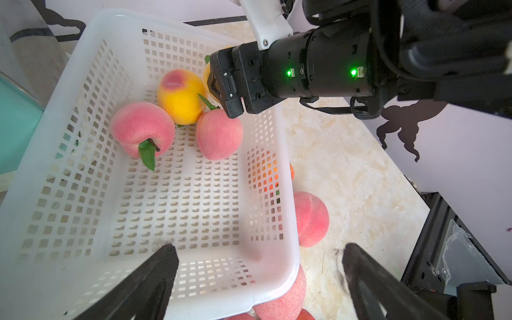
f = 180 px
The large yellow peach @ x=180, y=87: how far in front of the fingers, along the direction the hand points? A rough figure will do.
It's 22 centimeters.
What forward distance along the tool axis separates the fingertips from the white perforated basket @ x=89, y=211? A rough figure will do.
About 10 centimeters.
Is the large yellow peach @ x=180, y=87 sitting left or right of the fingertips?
That's left.
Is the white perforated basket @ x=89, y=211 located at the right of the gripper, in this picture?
no
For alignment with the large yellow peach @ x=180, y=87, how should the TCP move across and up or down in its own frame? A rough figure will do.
You'd move 12 centimeters left and 5 centimeters up.
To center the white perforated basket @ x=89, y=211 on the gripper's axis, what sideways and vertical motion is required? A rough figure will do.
You'd move 20 centimeters left and 6 centimeters down.
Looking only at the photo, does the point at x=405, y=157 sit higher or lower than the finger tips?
The point at x=405, y=157 is higher in the photo.
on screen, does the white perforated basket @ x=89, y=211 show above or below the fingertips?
The white perforated basket @ x=89, y=211 appears above the fingertips in the image.
